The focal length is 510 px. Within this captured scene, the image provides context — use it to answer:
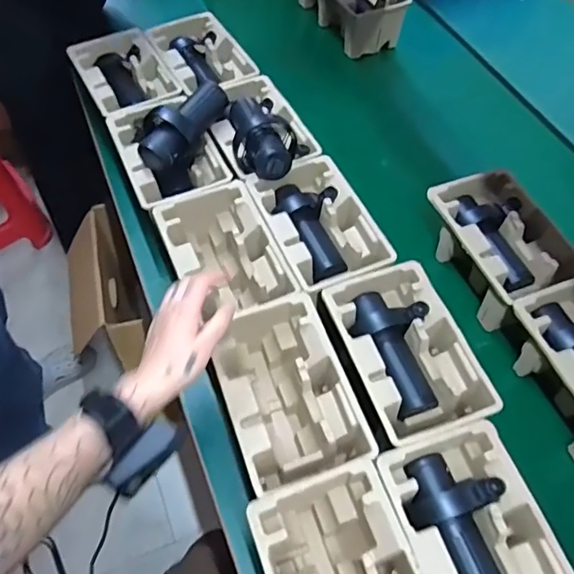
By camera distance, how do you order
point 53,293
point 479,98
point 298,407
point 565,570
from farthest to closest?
point 53,293 > point 479,98 > point 298,407 > point 565,570

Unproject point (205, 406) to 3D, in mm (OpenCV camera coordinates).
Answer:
(-110, 160, 684)

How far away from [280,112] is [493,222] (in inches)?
15.74

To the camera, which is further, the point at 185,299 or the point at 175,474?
the point at 175,474

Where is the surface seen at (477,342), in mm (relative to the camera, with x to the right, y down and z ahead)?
(297, 86, 799)

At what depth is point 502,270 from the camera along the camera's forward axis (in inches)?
28.20

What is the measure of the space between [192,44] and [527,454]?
3.143 ft

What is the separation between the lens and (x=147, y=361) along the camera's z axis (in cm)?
51.2

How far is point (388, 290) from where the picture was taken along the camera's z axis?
0.74 metres

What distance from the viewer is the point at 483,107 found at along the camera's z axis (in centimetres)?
118.9

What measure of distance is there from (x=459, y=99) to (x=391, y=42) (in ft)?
0.67

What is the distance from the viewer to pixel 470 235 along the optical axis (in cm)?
74.3

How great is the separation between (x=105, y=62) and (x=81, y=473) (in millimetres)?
850

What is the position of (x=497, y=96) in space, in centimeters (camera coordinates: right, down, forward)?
(48.2, -43.6, 117.1)

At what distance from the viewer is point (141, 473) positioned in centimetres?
44.1

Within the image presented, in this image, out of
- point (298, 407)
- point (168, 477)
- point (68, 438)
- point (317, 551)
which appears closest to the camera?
point (68, 438)

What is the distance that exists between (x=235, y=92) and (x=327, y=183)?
0.861ft

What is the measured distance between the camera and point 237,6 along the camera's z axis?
1269 mm

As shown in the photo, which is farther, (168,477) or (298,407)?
(168,477)

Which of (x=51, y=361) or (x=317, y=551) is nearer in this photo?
(x=317, y=551)

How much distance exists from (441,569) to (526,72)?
111.0 centimetres

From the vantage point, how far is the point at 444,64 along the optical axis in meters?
1.17

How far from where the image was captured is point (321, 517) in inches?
23.74
